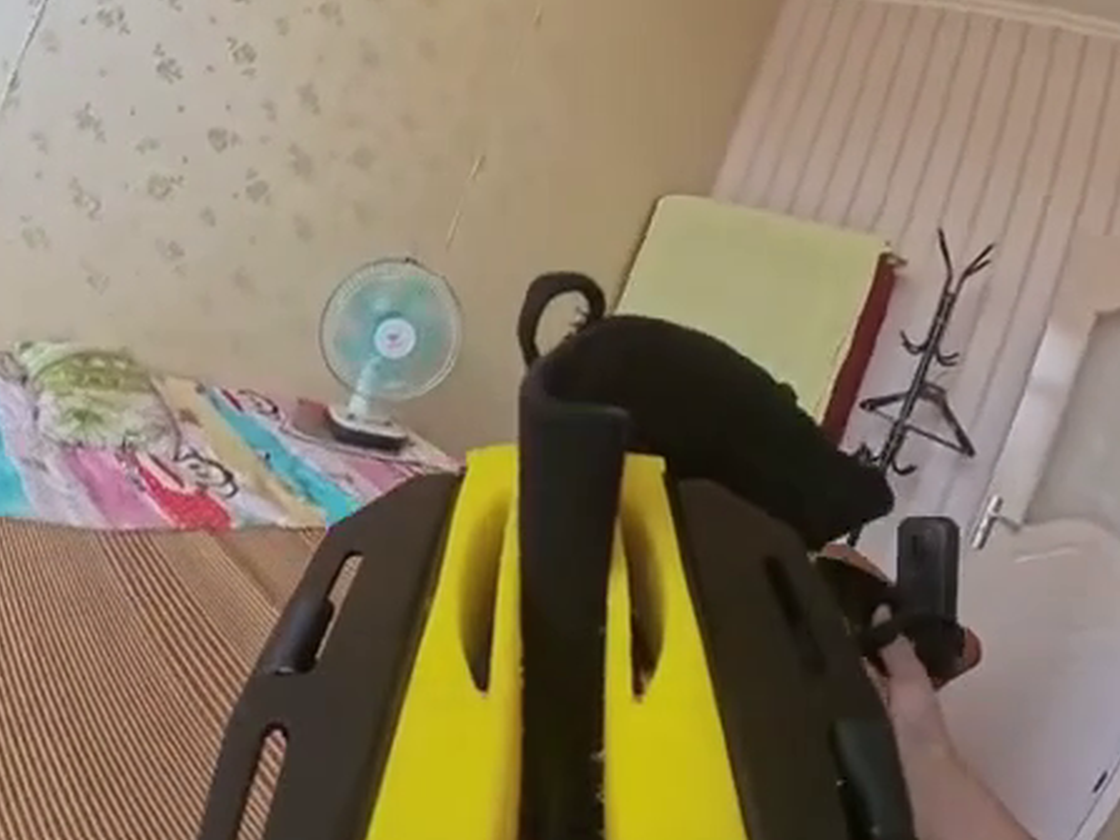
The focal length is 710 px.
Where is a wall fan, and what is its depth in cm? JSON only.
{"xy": [394, 332], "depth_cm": 204.0}
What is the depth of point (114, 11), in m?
1.35
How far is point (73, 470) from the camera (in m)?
1.12
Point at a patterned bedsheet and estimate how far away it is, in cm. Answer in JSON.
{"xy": [229, 457], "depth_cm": 151.2}
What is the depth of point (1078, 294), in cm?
252.2
